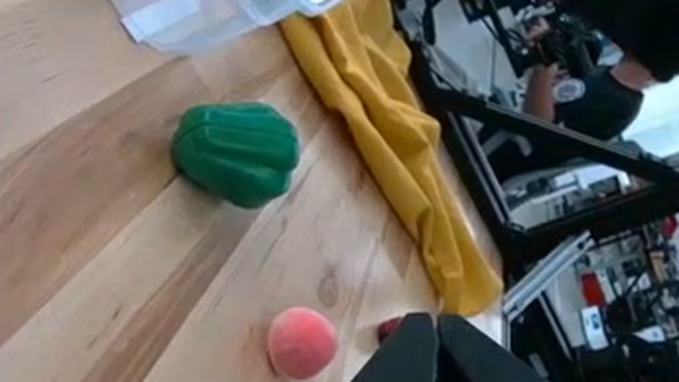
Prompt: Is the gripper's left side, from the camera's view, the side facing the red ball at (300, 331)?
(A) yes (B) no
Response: (A) yes

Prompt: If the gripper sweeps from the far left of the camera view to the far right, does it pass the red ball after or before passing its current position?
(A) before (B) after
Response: (A) before

